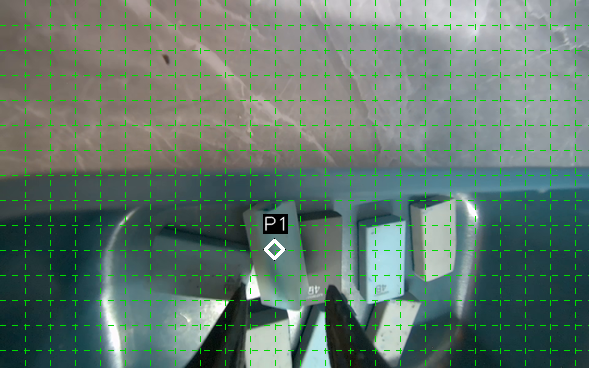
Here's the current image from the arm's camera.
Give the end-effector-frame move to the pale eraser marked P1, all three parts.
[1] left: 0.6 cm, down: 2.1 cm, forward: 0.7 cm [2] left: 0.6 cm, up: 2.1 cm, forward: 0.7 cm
2
